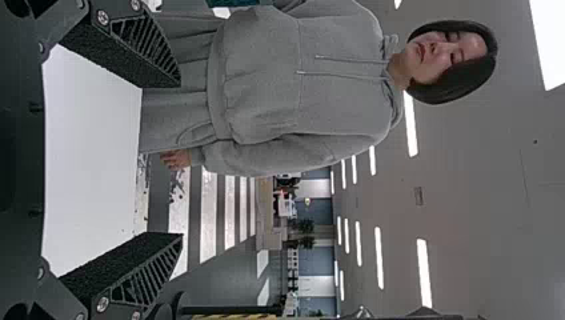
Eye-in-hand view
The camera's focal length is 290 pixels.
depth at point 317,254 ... 757 centimeters
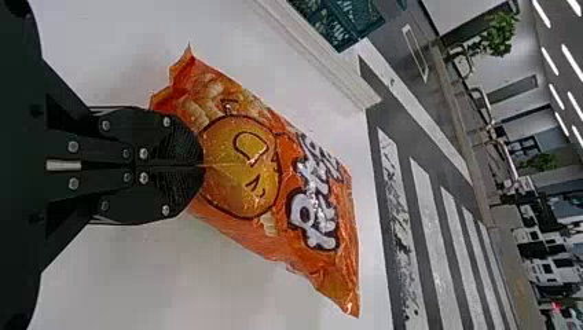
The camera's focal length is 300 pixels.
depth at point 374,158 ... 253 centimeters
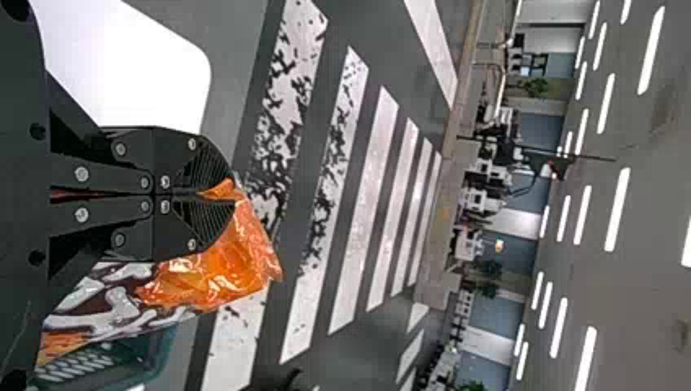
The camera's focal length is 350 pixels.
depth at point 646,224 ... 407 centimeters
